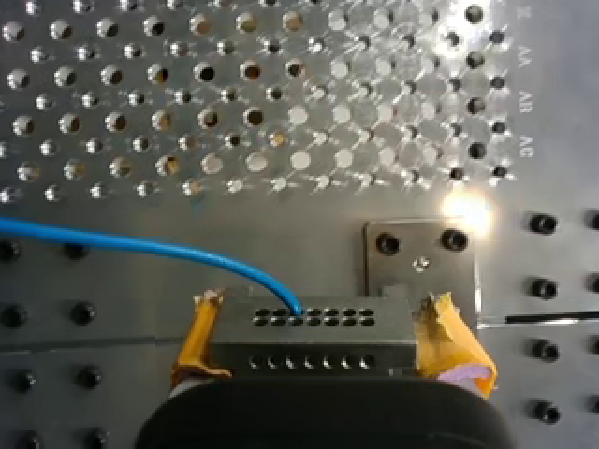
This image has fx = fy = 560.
The distance between the lens and the grey connector located at (315, 332) is one hundred ten millimetres.
Measured in 3D, the distance from the grey connector located at (315, 332) to the point at (249, 214) is one hundred fifty-one millimetres.
Taking depth into account, the point at (85, 60) and the point at (427, 122) are one hundred fifty-three millimetres apart.
From the point at (107, 382) to the point at (459, 281) it is one hundred sixty-eight millimetres.
